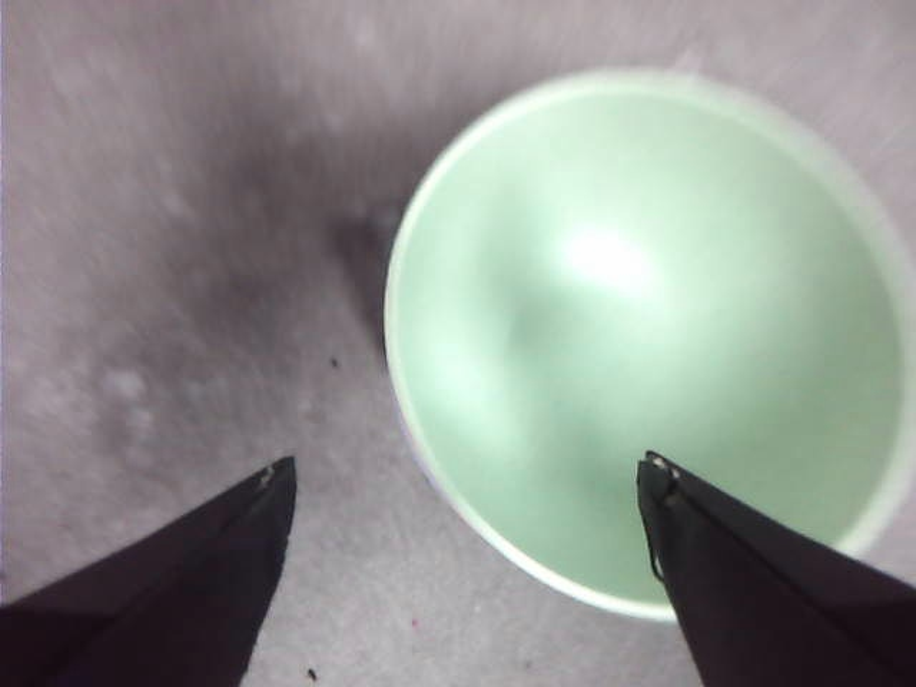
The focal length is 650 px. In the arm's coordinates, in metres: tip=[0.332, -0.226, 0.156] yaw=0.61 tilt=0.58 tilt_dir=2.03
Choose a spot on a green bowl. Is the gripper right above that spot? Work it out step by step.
Green bowl: at (637, 264)
Going straight down, the gripper lands at: (437, 481)
Offset right in the image ≈ 0.082 m
Offset up in the image ≈ 0.088 m
Image right, in the arm's axes = (cos(yaw), sin(yaw)) = (cos(0.61), sin(0.61)) = (0.820, 0.573)
Image up, in the arm's axes = (-sin(yaw), cos(yaw)) = (-0.573, 0.820)
Move = offset right · image right + offset up · image up = 0.082 · (0.820, 0.573) + 0.088 · (-0.573, 0.820) = (0.017, 0.119) m
Goal = tip + move = (0.332, -0.226) + (0.017, 0.119) = (0.349, -0.107) m
Distance to move = √(0.017² + 0.119²) = 0.120 m
Lined up (within 0.02 m)? 0.120 ≥ 0.02, so no
